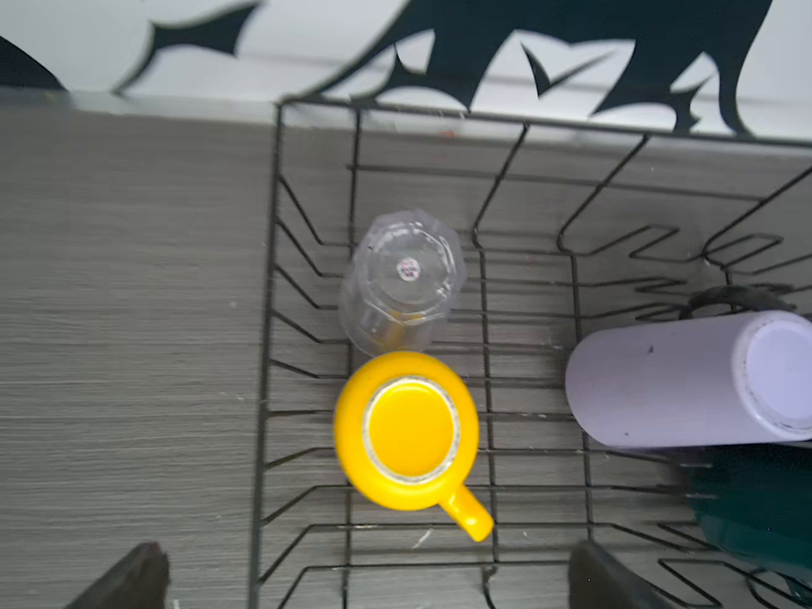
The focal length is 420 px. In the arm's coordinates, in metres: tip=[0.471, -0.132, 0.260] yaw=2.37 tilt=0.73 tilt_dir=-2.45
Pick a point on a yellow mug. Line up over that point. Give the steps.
Yellow mug: pixel (407, 423)
Where the gripper would land: (329, 484)
Gap right in the picture: about 0.034 m
Gap up in the picture: about 0.036 m
Picture right, in the arm's axes = (cos(yaw), sin(yaw)) = (cos(2.37), sin(2.37)) = (-0.717, 0.697)
Picture up, in the arm's axes = (-sin(yaw), cos(yaw)) = (-0.697, -0.717)
Move = gap right * picture right + gap up * picture up = 0.034 * (-0.717, 0.697) + 0.036 * (-0.697, -0.717) = (-0.049, -0.002) m
Target = tip + move = (0.471, -0.132) + (-0.049, -0.002) = (0.422, -0.134) m
Distance to move = sqrt((-0.049)^2 + (-0.002)^2) = 0.049 m
Already lined up (within 0.02 m)? 0.049 >= 0.02, so no
